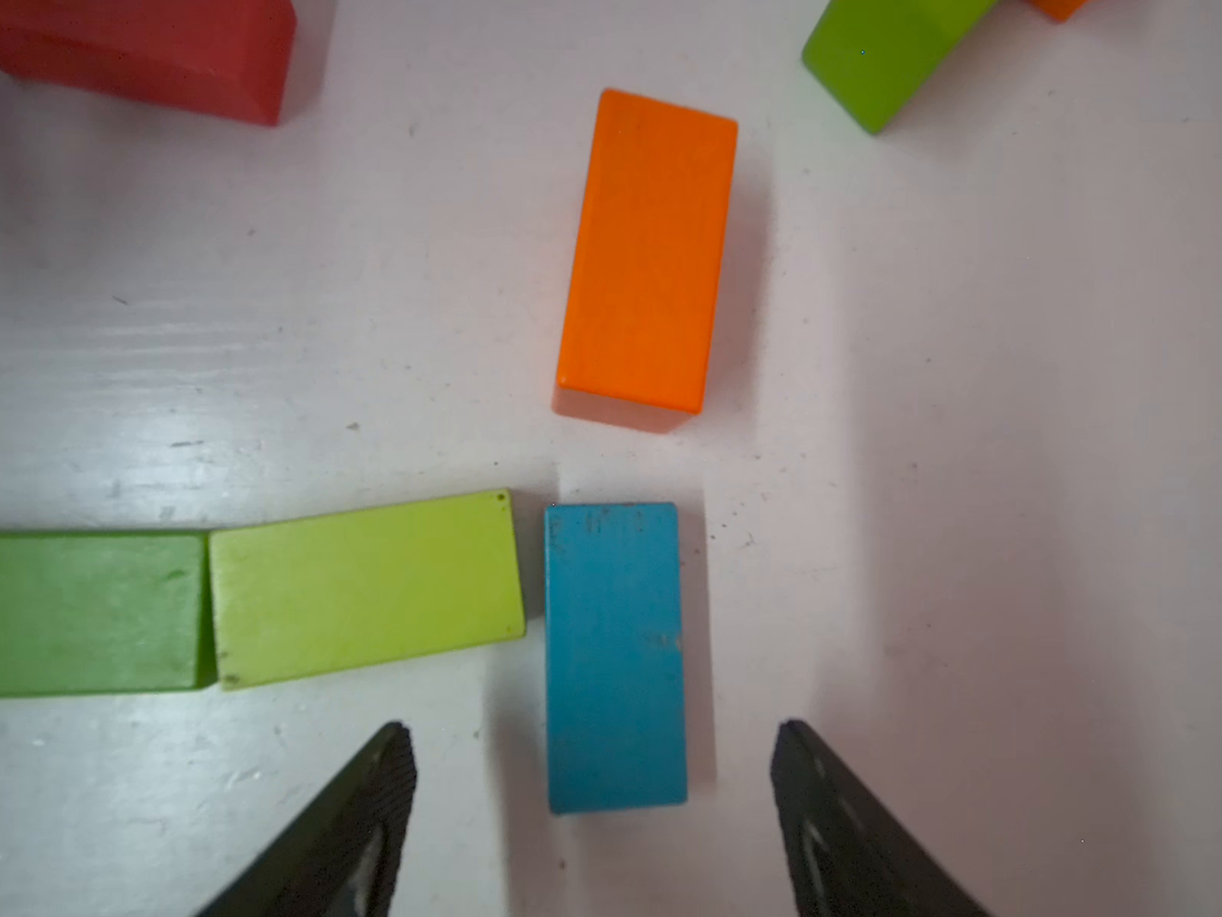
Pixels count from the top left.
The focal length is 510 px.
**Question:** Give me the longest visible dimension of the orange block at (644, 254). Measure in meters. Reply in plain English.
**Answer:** From one end to the other, the orange block at (644, 254) is roughly 0.058 metres.

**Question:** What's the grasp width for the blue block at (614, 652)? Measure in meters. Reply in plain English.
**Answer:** In reality, the blue block at (614, 652) is 0.029 metres wide.

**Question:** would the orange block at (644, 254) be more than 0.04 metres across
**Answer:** No.

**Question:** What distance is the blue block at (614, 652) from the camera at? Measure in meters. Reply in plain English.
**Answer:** The z-distance from the camera to the blue block at (614, 652) is 0.109 metres.

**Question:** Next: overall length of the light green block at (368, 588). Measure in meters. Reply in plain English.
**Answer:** A ruler laid along the light green block at (368, 588) would read about 0.060 metres.

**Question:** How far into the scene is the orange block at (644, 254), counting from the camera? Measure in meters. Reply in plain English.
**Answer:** Along the camera's viewing axis, the orange block at (644, 254) is 0.102 metres out.

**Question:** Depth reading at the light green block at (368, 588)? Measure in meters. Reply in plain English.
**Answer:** The depth at the light green block at (368, 588) is 0.104 metres.

